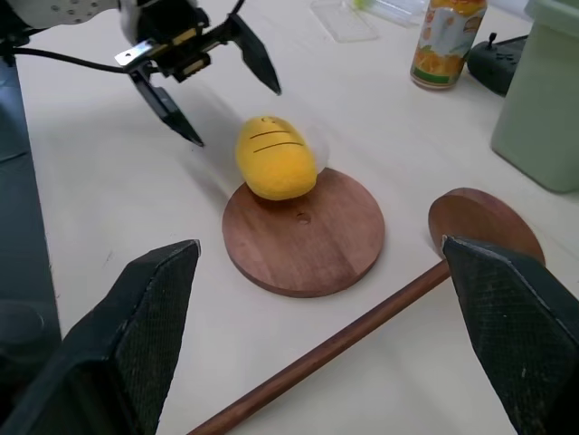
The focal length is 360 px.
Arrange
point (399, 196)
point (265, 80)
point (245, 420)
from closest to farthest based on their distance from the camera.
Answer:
point (245, 420) < point (265, 80) < point (399, 196)

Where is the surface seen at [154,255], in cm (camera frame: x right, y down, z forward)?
(-3.1, 0.9, 8.4)

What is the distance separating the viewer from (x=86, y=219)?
319 mm

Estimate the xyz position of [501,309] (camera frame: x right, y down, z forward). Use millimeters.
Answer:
(45, 19, 74)

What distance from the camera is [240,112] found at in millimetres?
419

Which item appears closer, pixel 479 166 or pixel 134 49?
pixel 134 49

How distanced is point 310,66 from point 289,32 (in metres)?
0.112

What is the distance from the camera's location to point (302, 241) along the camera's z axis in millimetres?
298

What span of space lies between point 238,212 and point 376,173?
0.147 metres

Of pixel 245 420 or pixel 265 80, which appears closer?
pixel 245 420

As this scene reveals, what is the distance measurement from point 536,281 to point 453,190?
205 mm

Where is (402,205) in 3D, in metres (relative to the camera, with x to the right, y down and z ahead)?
(0.111, -0.012, 0.337)

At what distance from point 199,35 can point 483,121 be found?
0.343 m

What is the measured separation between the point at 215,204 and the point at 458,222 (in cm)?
20.4

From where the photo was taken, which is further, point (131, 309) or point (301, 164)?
point (301, 164)

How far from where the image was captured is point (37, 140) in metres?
0.390

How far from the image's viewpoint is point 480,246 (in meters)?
0.086

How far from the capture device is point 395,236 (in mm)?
313

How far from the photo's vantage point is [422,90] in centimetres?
47.2

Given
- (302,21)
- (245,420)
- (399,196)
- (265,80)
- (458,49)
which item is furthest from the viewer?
(302,21)

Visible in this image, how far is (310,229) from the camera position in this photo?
30.6 cm

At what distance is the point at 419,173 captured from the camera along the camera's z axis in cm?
36.6

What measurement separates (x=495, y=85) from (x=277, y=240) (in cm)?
37.6
